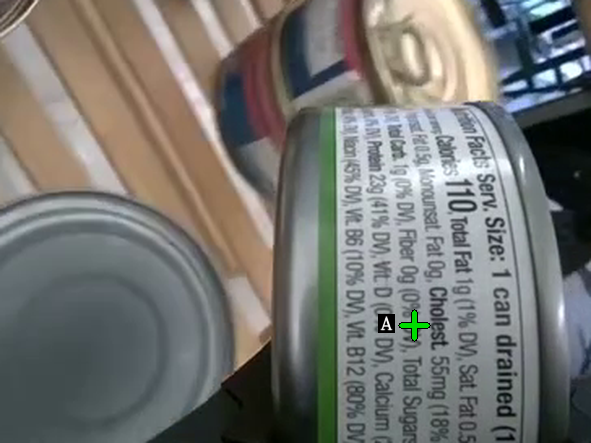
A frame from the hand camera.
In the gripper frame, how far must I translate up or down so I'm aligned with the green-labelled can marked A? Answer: Jog 2.9 cm up.
